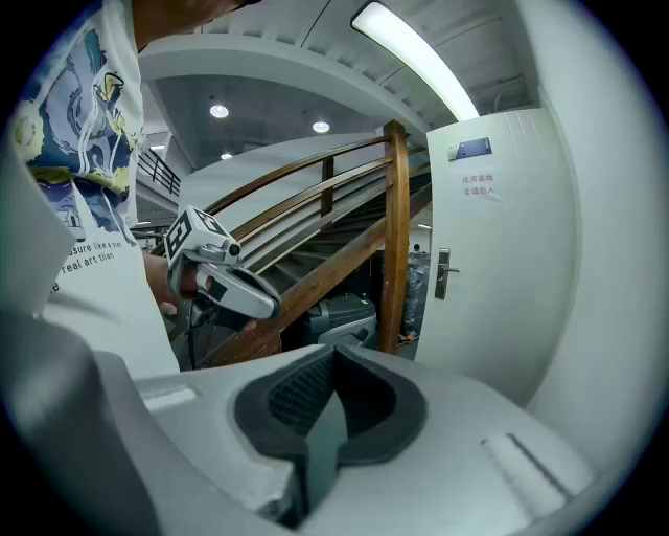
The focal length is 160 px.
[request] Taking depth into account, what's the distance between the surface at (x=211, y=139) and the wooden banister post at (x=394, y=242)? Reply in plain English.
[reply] The surface at (x=211, y=139) and the wooden banister post at (x=394, y=242) are 270 cm apart.
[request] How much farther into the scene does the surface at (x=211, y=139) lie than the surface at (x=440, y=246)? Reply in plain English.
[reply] Relative to the surface at (x=440, y=246), the surface at (x=211, y=139) is further back by 56 cm.
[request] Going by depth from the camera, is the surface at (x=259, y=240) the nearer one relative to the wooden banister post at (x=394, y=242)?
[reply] no
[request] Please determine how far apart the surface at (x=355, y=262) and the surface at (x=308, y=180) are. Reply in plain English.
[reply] Measured point to point, the surface at (x=355, y=262) and the surface at (x=308, y=180) are 183 cm apart.
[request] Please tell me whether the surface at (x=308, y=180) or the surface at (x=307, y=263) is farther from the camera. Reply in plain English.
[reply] Of the pair the surface at (x=308, y=180) and the surface at (x=307, y=263), the one farther out is the surface at (x=308, y=180).
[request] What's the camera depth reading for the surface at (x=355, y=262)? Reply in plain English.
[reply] The depth of the surface at (x=355, y=262) is 122 cm.
